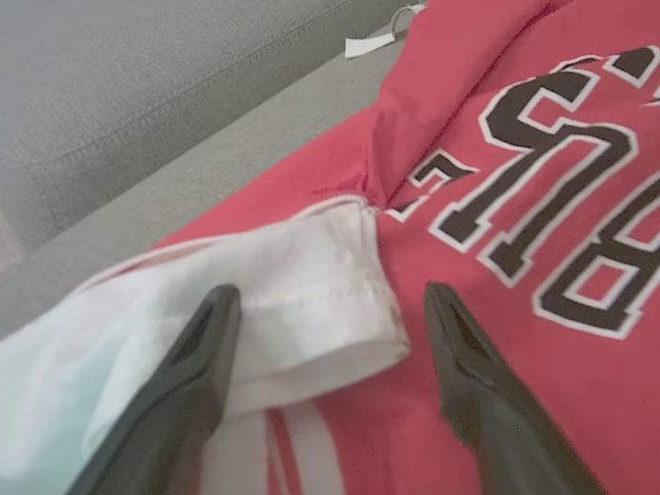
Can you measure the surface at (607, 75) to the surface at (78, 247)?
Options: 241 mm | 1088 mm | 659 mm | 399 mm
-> 241 mm
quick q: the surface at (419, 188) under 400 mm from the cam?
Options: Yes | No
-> Yes
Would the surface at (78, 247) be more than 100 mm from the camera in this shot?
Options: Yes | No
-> Yes
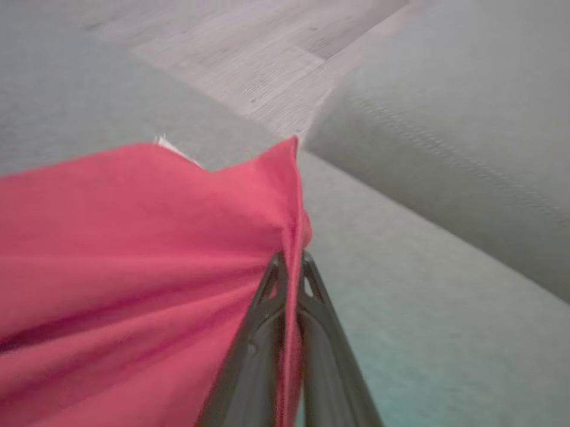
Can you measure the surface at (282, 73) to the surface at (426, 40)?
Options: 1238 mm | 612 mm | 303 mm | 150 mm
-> 612 mm
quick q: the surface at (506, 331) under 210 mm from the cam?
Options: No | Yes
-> Yes
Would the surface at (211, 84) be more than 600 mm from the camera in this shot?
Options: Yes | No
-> Yes
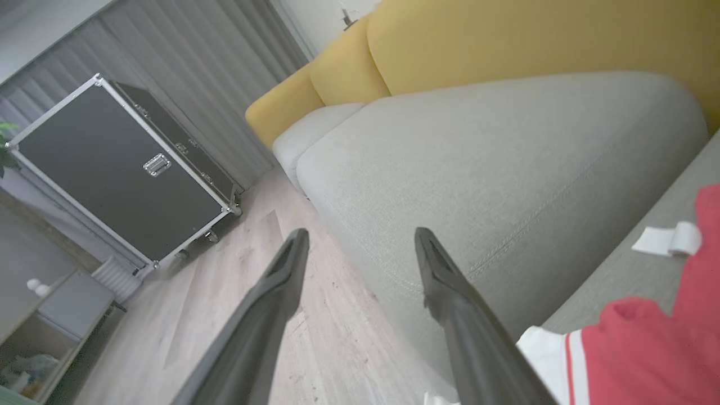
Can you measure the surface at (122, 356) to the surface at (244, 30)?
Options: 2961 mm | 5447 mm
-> 2961 mm
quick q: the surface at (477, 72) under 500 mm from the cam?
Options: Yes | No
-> No
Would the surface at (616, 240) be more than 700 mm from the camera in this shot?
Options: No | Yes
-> No
